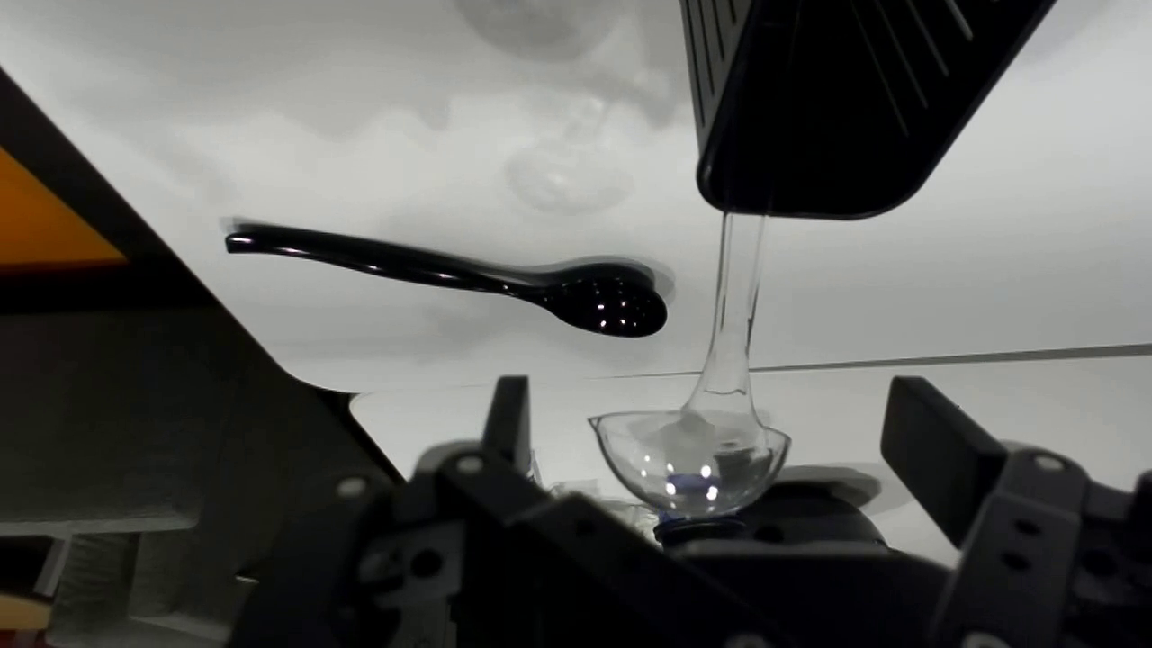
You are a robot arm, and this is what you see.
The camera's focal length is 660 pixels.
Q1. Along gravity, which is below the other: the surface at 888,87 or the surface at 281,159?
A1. the surface at 281,159

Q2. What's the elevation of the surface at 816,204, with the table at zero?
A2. 111 millimetres

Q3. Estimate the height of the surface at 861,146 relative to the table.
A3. 95 millimetres

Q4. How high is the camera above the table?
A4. 237 millimetres

